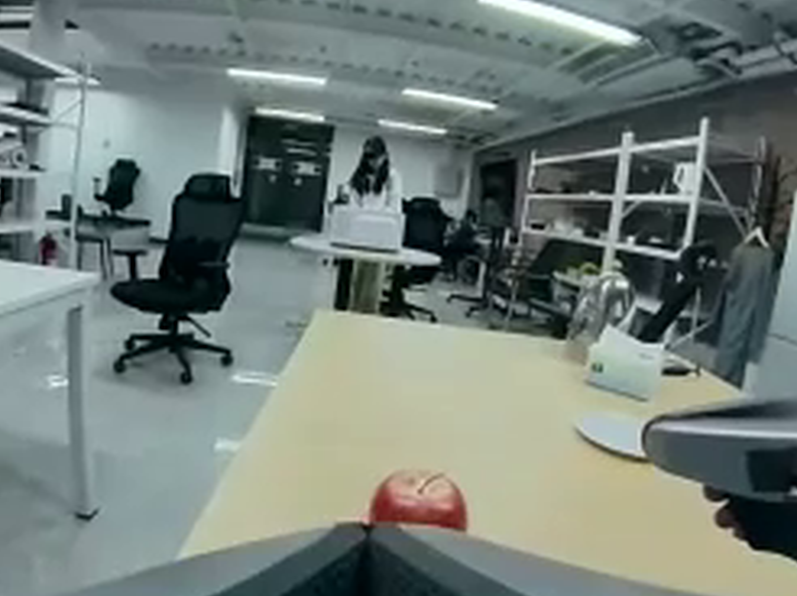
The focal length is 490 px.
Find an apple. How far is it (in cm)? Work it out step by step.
Pixel: (416, 503)
Endpoints: (372, 494), (466, 503)
Size in pixels = sqrt((466 - 372)^2 + (503 - 494)^2) = 94 px
Real size: about 7.2 cm
Depth = focal length * real size / size in pixels = 490 * 7.2 / 94 = 37.5 cm
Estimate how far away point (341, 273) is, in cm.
314.2
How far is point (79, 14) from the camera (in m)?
4.210
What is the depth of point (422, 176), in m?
5.717
